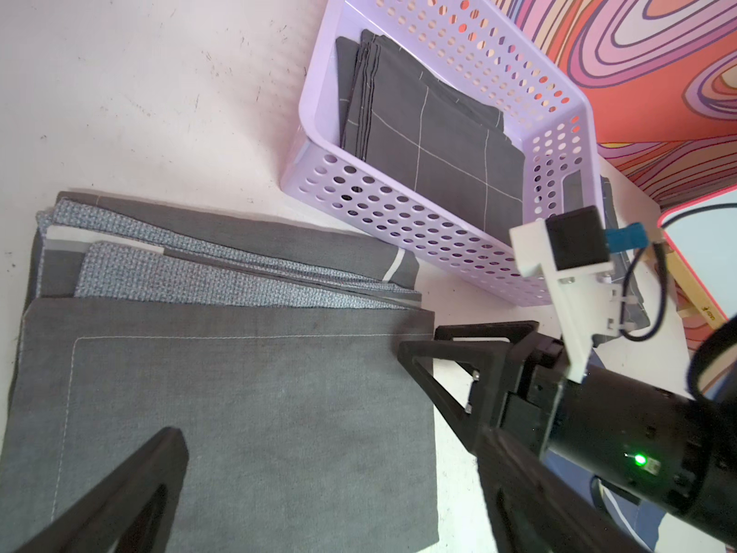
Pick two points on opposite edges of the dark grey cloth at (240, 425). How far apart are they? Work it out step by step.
Actual span ≈ 28.2 cm
Endpoints: (7, 425), (432, 425)
Span in the image = 432 − 7 = 425 px
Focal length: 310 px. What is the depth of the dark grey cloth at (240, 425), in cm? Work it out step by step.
Depth = focal length × actual span ÷ span in the image = 310 × 28.2 ÷ 425 = 20.6 cm
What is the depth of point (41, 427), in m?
0.16
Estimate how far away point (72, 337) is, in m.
0.17
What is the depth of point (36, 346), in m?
0.17
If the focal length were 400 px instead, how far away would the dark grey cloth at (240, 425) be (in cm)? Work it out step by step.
Depth = focal length × actual span ÷ span in the image = 400 × 28.2 ÷ 425 = 26.5 cm
